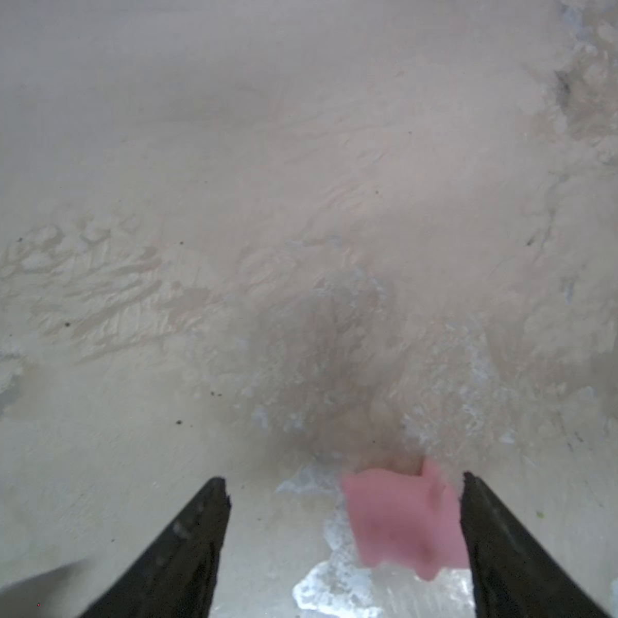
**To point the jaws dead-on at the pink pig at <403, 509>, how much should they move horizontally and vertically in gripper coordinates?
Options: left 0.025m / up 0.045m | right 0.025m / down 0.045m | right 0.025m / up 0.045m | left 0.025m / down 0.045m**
right 0.025m / down 0.045m

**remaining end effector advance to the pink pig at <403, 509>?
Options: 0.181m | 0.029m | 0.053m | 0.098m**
0.029m

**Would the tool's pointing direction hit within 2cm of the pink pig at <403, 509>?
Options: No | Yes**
No

